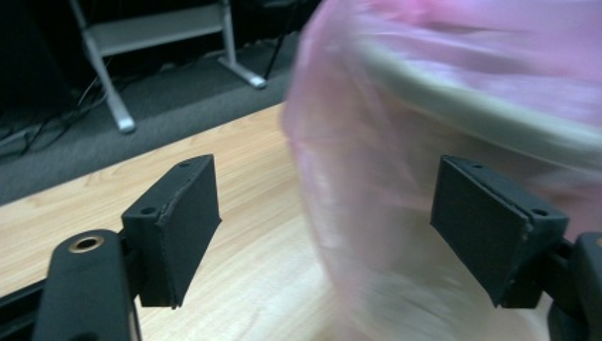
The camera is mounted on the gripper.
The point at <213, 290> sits 9.7 inches from the camera.
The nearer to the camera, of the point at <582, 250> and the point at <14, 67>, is the point at <582, 250>.
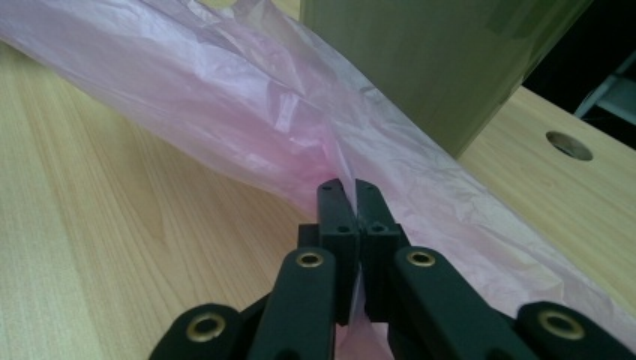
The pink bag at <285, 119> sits 5.0 inches from the camera.
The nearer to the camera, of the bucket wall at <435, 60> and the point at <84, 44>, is the point at <84, 44>.
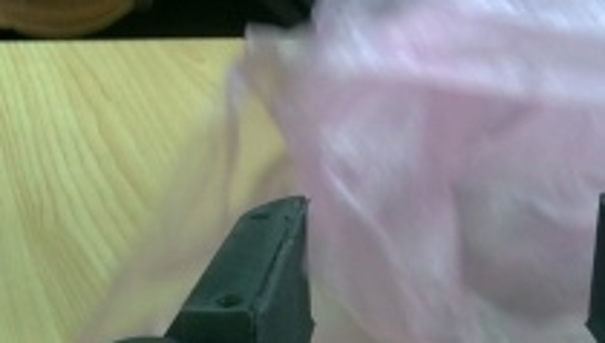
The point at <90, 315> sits 13.8 inches from the camera.
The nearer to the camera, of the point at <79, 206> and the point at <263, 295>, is the point at <263, 295>.
